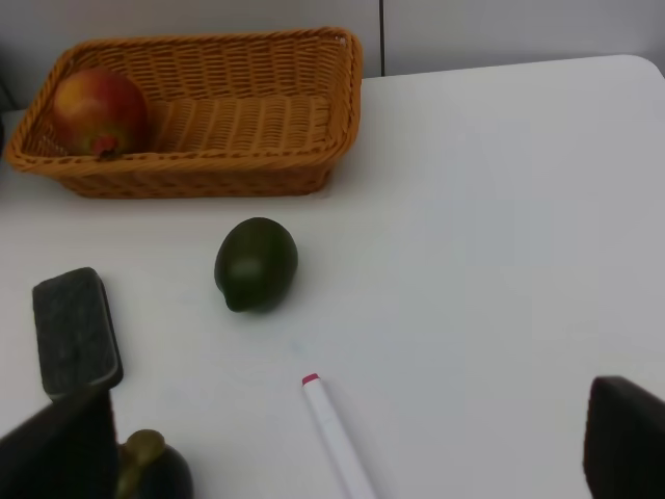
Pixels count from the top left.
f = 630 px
> Distance of point (121, 402) from the lens?
~0.427 meters
> distance from camera to point (629, 153)?
~0.567 meters
> Checking: how far is point (23, 321) from my camera right now?
~0.481 meters
> How far does the camera sit from point (165, 183)?
~0.546 meters
